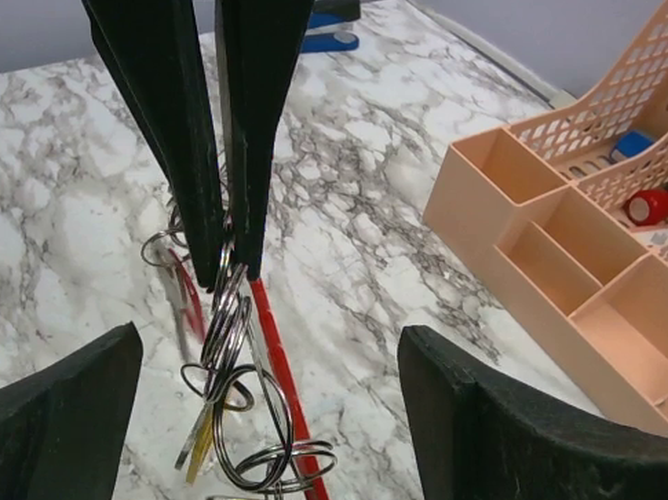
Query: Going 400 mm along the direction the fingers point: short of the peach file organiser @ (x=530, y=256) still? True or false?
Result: False.
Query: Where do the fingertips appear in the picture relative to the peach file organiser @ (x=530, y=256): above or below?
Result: Below.
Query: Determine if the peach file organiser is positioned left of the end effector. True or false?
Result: False.
